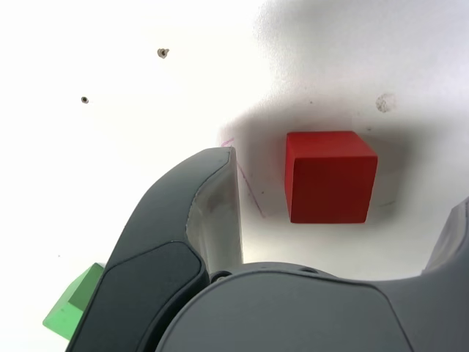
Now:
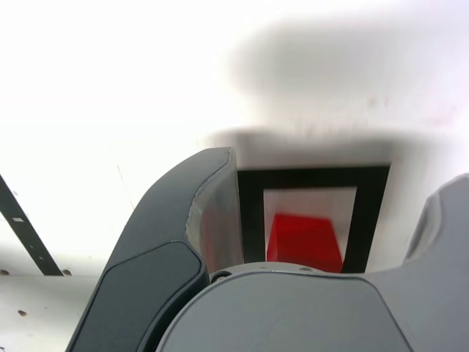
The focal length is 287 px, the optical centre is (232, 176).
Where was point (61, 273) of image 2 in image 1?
out of view
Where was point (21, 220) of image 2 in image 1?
out of view
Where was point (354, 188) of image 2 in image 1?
out of view
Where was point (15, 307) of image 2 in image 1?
out of view
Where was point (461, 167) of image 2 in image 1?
out of view
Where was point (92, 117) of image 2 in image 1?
out of view
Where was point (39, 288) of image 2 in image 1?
out of view
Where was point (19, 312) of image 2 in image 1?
out of view
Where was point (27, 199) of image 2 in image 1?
out of view
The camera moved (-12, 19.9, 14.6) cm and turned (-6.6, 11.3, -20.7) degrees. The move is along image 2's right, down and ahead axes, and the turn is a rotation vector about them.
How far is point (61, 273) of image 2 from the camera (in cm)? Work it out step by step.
Same point in image 1: out of view, so can't triangulate
Depth by eye ≈ 26.2 cm
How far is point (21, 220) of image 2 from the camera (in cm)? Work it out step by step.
Same point in image 1: out of view, so can't triangulate
Depth by eye ≈ 22.9 cm
